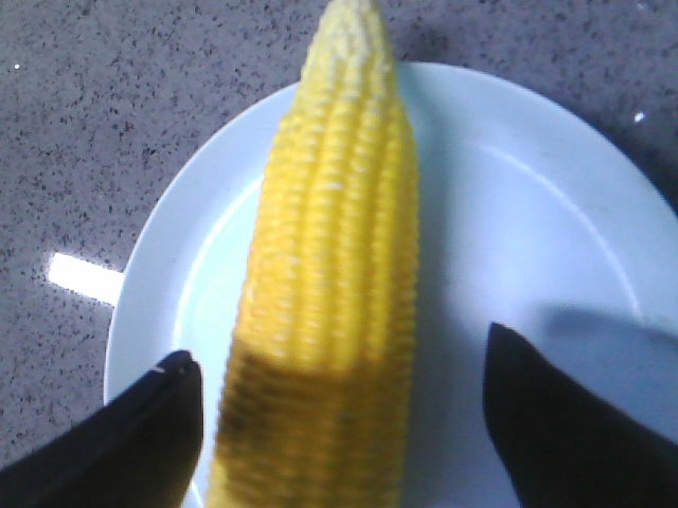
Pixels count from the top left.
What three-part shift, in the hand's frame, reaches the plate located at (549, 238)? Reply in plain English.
Roughly 53 mm to the right, 23 mm up and 31 mm forward.

